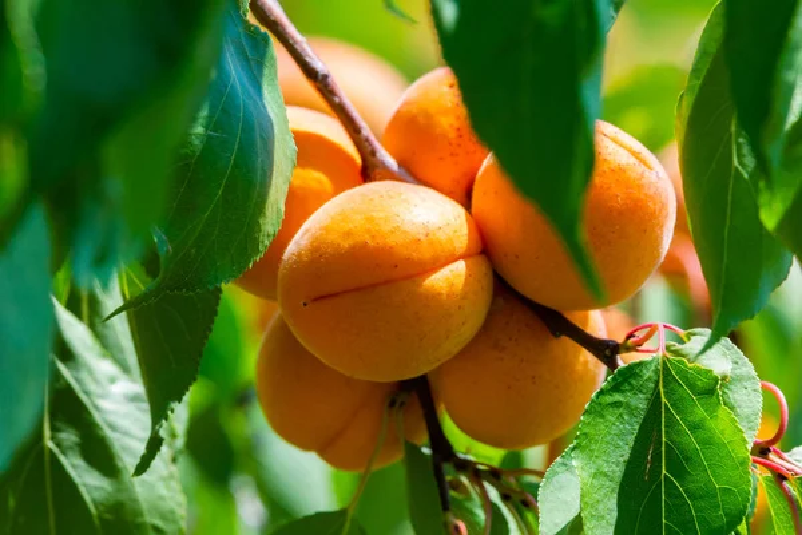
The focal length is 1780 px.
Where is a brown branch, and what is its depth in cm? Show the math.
Location: (574, 332)
Edge pixels: (499, 278), (619, 361)
Size in the image = √((619 - 499)² + (361 - 278)²) = 146 px
True size ≈ 3.5 cm
Depth = focal length · true size / size in the image = 1780 · 3.5 / 146 = 42.7 cm
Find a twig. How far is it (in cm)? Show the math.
Location: (435, 436)
Edge pixels: (419, 376), (449, 510)
Size in the image = √((449 - 419)² + (510 - 376)²) = 137 px
True size ≈ 3.5 cm
Depth = focal length · true size / size in the image = 1780 · 3.5 / 137 = 45.5 cm
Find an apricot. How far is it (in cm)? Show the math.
Location: (385, 280)
Edge pixels: (281, 306), (487, 258)
Size in the image = √((487 - 281)² + (306 - 258)²) = 212 px
True size ≈ 4.8 cm
Depth = focal length · true size / size in the image = 1780 · 4.8 / 212 = 40.3 cm
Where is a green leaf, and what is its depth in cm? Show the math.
Location: (167, 347)
Edge pixels: (143, 472), (173, 293)
Size in the image = √((173 - 143)² + (472 - 293)²) = 181 px
True size ≈ 4.4 cm
Depth = focal length · true size / size in the image = 1780 · 4.4 / 181 = 43.3 cm
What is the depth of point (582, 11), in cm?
29.6
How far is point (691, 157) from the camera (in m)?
0.379
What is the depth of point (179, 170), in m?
0.367
